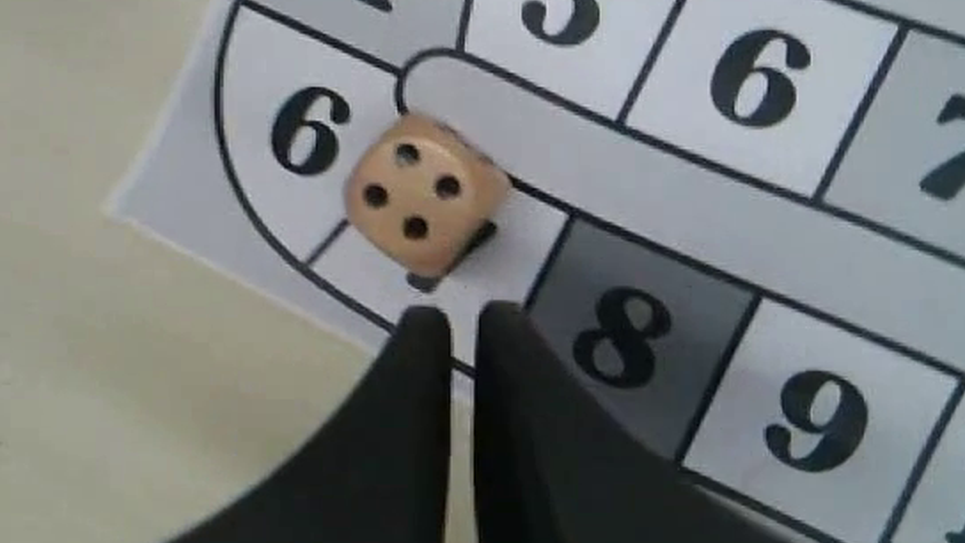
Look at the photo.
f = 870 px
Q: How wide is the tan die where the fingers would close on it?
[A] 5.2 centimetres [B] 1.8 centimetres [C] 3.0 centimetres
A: [C] 3.0 centimetres
